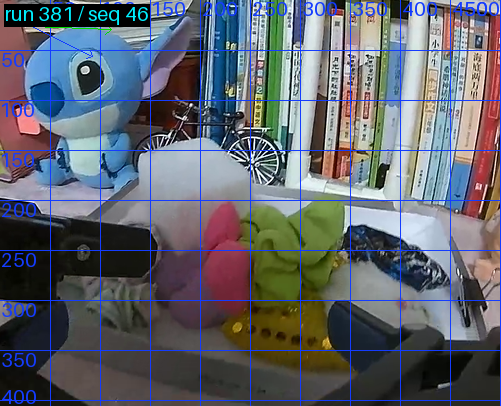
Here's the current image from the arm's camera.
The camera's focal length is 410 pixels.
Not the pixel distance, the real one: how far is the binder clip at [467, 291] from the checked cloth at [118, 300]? 22.6 centimetres.
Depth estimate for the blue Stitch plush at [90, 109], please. 37.9 centimetres.
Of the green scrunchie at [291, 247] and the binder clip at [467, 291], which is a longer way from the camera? The binder clip.
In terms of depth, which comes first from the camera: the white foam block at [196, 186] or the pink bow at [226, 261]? The pink bow.
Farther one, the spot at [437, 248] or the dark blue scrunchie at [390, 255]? The spot at [437, 248].
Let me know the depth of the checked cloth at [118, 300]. 22.4 centimetres.
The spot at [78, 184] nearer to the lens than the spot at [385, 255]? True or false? False.
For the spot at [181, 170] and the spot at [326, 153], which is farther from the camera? The spot at [326, 153].
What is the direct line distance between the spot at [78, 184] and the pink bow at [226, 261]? 30.8 centimetres.
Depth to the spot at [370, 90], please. 44.3 centimetres.
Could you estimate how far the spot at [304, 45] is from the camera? 40.7 centimetres.
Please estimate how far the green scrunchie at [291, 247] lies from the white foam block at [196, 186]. 8.1 centimetres.
